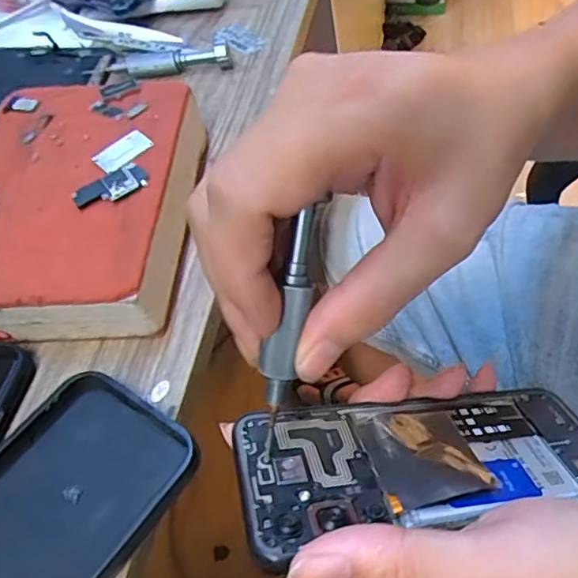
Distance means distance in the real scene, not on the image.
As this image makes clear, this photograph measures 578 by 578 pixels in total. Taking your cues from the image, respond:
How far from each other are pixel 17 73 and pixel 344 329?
0.393 metres

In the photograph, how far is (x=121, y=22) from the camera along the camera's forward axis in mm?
483

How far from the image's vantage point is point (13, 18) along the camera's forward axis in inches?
20.60

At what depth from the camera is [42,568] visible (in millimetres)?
269

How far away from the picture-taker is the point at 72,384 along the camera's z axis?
313 millimetres

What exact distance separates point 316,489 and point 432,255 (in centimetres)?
9.5

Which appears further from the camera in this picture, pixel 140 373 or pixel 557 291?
pixel 557 291

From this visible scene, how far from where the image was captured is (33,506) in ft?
0.945

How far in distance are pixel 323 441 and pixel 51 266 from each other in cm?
16.7

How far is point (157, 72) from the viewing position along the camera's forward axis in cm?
45.5

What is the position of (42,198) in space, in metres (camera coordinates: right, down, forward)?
(-0.127, -0.048, 0.348)

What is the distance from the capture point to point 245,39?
467mm

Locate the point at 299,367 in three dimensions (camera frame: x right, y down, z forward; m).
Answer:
(0.006, 0.027, 0.208)

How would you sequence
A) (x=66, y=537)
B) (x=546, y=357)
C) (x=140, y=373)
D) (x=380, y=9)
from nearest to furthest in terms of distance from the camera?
(x=66, y=537), (x=140, y=373), (x=546, y=357), (x=380, y=9)

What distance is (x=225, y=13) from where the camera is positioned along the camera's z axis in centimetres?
49.0

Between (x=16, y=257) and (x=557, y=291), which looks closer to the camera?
(x=16, y=257)

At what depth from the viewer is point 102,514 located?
0.277 meters

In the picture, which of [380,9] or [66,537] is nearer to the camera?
[66,537]

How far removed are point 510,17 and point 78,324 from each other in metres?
1.739

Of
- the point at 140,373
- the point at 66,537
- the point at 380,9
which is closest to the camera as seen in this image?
the point at 66,537

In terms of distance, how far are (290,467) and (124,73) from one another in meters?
0.341

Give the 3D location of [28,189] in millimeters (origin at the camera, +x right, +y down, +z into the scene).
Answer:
(-135, -54, 353)

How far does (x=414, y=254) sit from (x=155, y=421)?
162mm
